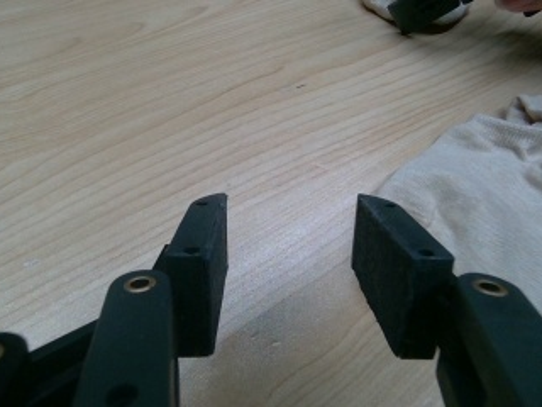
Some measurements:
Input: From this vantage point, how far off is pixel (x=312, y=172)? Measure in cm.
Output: 17.2
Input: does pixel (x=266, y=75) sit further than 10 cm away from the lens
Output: yes
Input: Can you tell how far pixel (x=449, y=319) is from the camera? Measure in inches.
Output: 2.8
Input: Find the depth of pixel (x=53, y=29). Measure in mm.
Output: 234
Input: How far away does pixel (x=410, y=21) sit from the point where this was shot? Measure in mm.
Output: 252
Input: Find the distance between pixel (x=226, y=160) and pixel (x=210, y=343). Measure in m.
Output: 0.108
